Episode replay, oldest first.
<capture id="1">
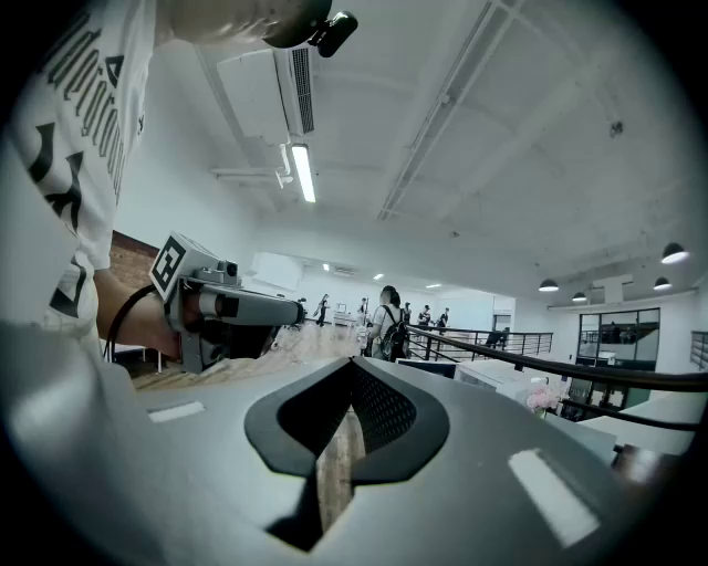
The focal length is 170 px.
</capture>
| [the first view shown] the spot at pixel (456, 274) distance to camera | 3.94 m |
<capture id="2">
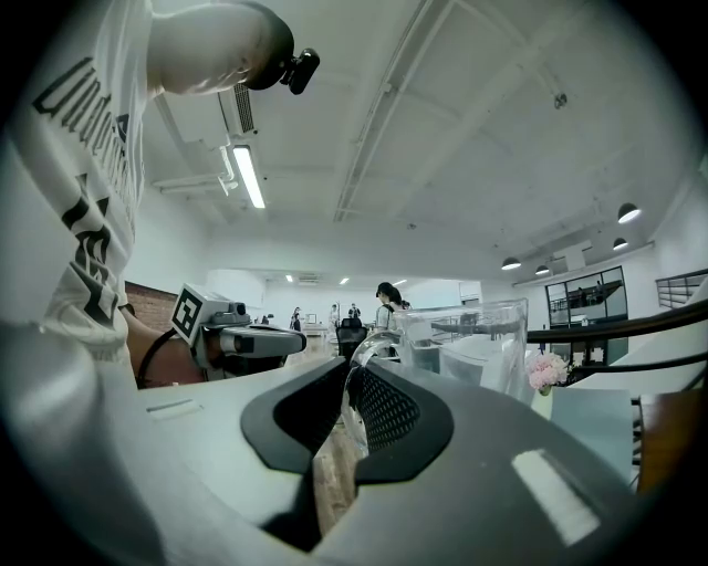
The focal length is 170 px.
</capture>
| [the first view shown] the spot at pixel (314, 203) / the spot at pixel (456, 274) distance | 3.95 m |
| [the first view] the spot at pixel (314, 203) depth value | 3.71 m |
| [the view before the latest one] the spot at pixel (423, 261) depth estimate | 3.93 m |
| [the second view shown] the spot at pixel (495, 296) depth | 5.15 m |
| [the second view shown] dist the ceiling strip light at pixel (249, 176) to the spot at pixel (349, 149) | 1.38 m |
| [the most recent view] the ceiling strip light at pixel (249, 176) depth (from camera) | 1.70 m |
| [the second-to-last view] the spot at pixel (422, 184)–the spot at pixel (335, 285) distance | 4.46 m |
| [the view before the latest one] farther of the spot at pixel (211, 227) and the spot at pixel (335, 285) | the spot at pixel (335, 285) |
